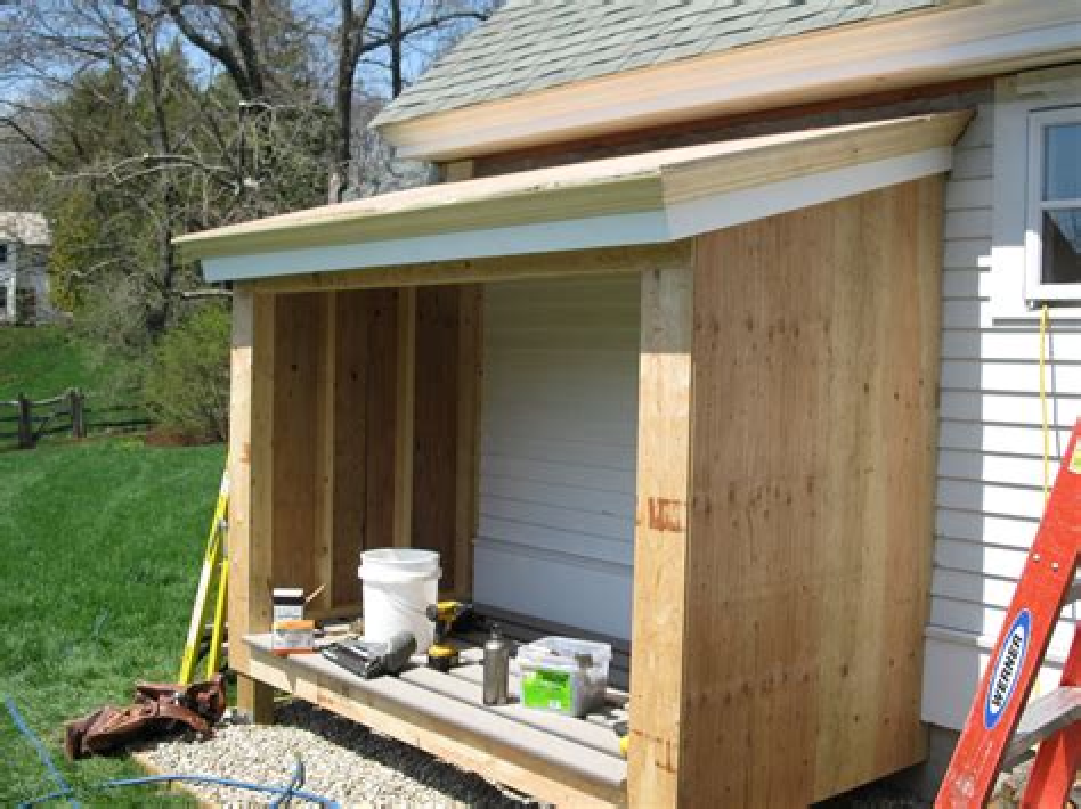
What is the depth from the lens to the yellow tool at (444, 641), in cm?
616.4
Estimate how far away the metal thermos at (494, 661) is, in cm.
528.1
